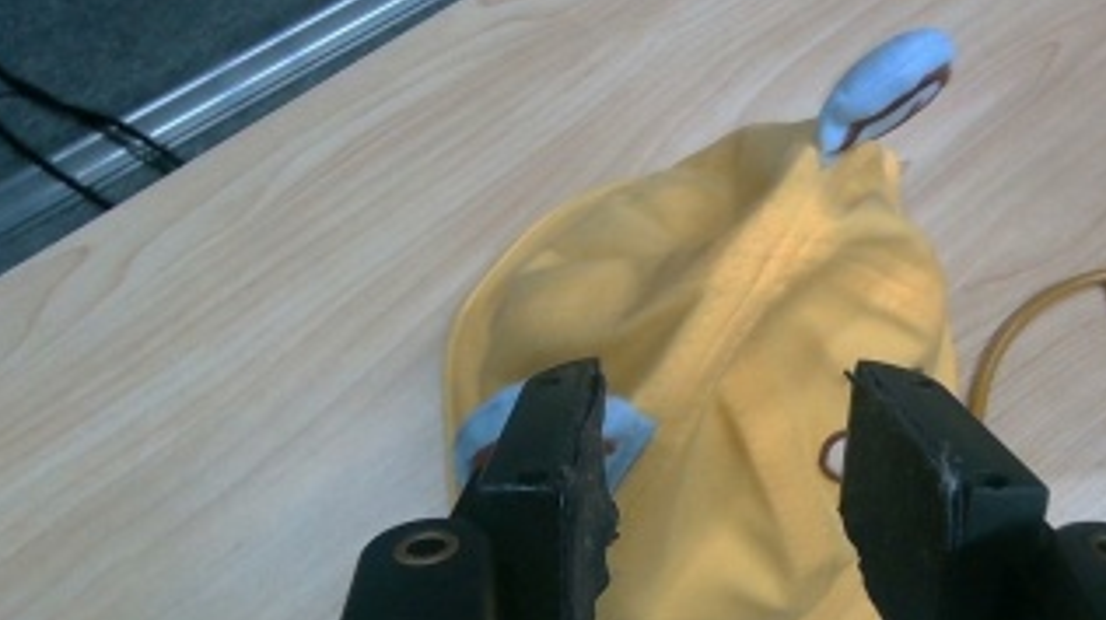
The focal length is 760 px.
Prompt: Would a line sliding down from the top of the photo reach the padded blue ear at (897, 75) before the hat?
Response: yes

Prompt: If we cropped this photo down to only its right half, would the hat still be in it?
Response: yes

